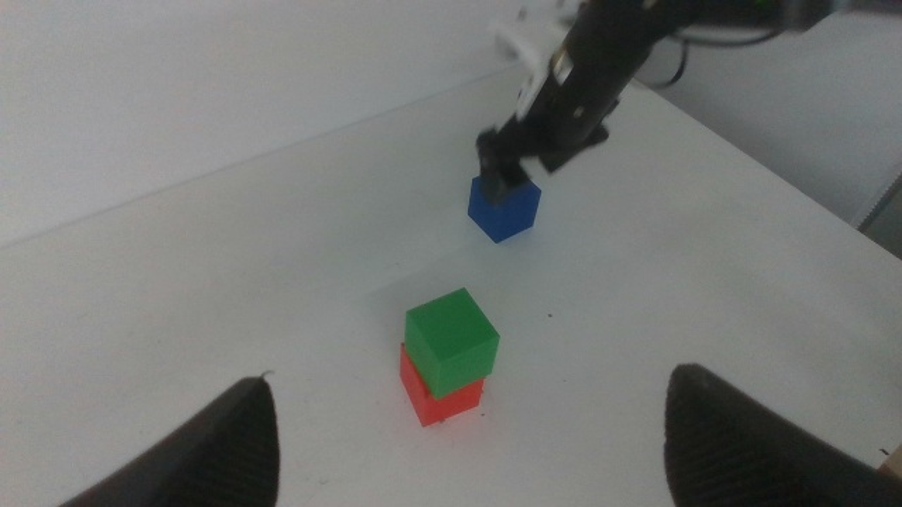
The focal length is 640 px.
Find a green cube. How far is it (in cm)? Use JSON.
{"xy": [448, 331], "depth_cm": 44.8}
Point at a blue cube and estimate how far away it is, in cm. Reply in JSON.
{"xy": [505, 218], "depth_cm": 62.1}
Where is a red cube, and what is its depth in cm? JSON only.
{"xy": [433, 409], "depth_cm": 48.9}
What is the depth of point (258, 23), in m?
0.605
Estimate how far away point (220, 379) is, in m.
0.526
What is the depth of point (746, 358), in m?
0.560
